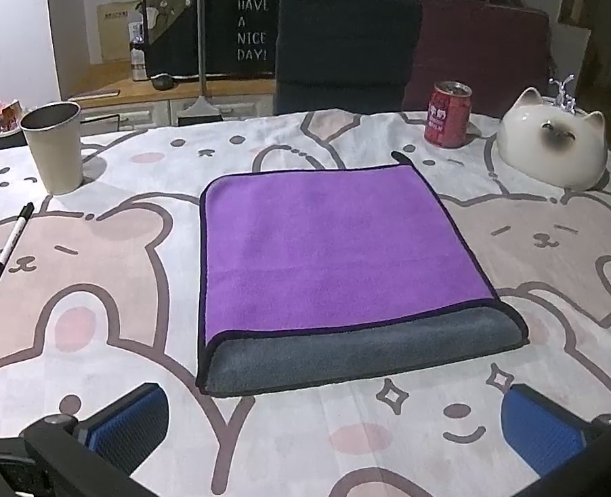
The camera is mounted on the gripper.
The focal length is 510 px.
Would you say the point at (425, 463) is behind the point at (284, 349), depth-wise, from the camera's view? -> No
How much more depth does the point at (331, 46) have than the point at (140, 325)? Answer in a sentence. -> The point at (331, 46) is 831 millimeters farther back.
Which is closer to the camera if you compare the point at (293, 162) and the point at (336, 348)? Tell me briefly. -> the point at (336, 348)
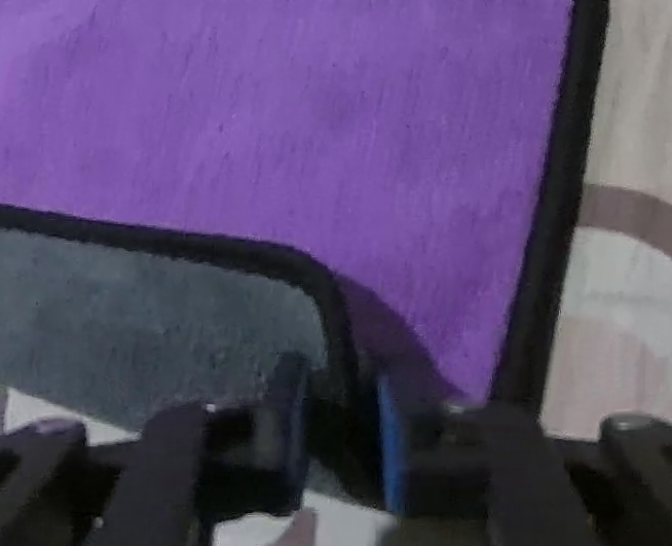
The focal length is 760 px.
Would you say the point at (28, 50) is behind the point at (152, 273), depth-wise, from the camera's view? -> Yes
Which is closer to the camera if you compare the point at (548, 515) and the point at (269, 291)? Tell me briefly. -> the point at (548, 515)
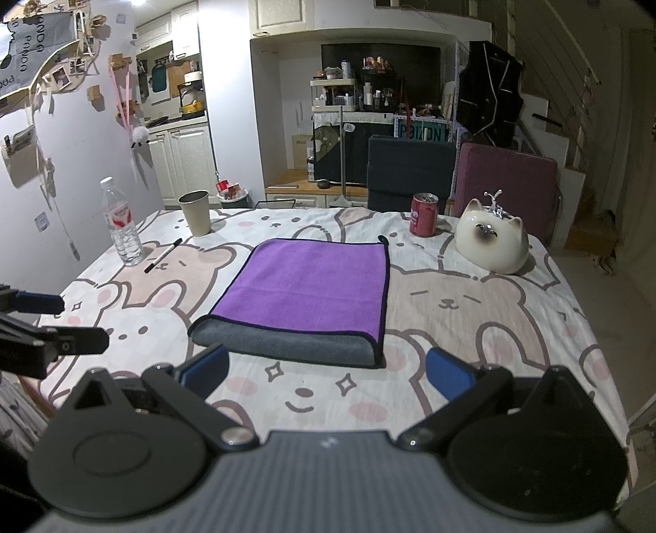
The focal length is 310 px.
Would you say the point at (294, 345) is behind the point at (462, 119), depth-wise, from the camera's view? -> No
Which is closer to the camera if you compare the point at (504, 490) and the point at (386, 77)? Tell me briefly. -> the point at (504, 490)
